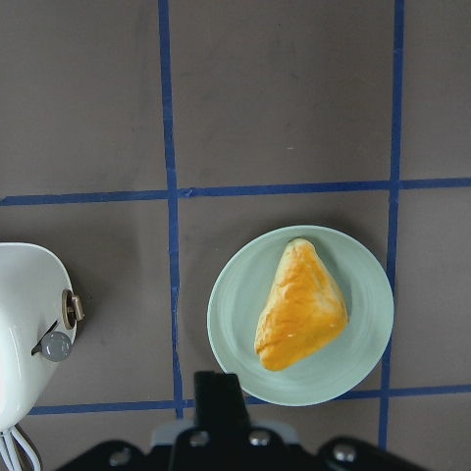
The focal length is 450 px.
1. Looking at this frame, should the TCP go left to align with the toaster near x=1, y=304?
Yep.
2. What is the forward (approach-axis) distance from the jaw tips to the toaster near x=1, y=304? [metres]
Approx. 0.181 metres.
